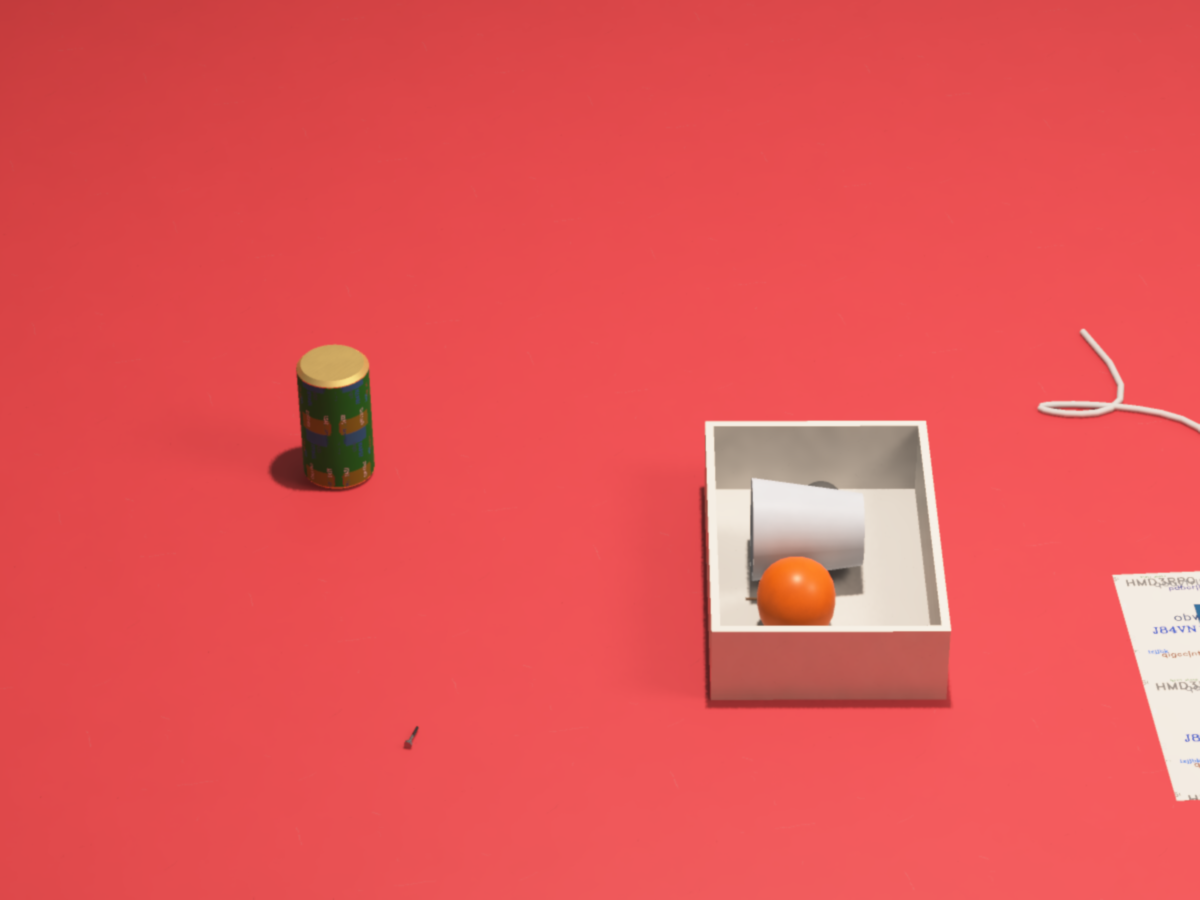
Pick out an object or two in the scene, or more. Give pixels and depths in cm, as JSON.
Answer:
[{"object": "can", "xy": [335, 416], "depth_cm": 306.7}]

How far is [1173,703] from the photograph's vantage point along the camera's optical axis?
2.868 m

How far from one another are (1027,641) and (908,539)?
0.555ft

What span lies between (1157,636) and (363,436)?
73.9 centimetres

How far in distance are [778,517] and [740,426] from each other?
148 mm

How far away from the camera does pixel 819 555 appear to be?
295.8 centimetres

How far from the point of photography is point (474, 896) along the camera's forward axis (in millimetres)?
2687

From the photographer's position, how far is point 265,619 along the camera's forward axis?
116.91 inches

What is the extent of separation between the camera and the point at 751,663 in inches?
112.34

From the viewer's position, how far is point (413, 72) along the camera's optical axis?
12.258 ft

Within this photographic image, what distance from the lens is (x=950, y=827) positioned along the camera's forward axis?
9.013 feet

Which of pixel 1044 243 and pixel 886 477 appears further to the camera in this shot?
pixel 1044 243

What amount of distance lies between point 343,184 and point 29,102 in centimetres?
39.3

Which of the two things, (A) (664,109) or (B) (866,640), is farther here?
(A) (664,109)

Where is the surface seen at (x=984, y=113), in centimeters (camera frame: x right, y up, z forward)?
(41.5, 36.3, 365.5)

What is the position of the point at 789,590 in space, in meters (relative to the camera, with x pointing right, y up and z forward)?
(0.162, -0.120, 2.889)

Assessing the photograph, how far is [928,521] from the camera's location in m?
2.964

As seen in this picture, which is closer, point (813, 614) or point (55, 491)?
point (813, 614)
